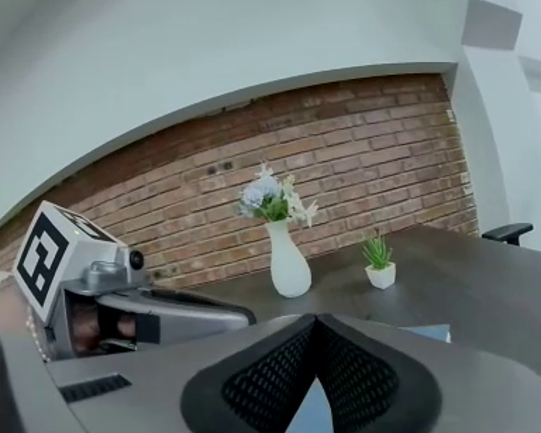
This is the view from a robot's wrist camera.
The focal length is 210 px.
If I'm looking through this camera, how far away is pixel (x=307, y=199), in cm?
81.7
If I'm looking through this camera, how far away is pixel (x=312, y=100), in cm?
78.5
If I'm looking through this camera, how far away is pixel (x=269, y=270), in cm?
83.0
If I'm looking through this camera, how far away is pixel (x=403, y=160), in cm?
75.1
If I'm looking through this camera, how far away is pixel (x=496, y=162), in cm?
53.0
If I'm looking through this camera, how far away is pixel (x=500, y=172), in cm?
52.0
